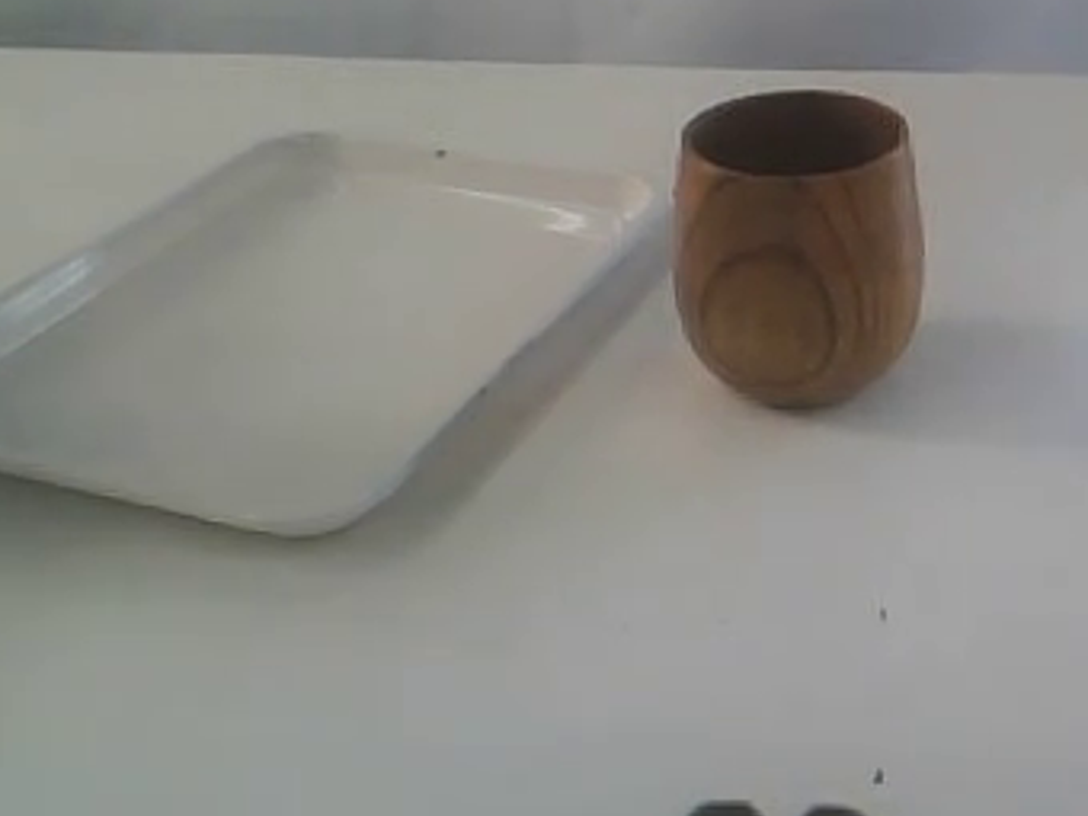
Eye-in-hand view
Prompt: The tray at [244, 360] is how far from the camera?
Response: Around 52.3 centimetres

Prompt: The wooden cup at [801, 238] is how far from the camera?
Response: Around 44.2 centimetres

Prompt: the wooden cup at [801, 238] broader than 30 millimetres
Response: Yes

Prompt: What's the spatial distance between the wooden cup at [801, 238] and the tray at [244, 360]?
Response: Around 20.0 centimetres

